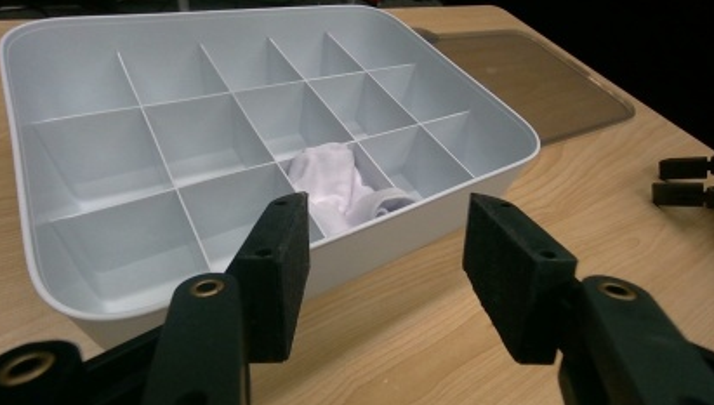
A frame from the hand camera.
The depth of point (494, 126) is 13.4 in.
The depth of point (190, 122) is 11.8 in.
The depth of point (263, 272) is 2.9 in.
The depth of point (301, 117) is 14.1 in.
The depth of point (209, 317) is 2.4 in.
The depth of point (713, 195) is 16.0 in.
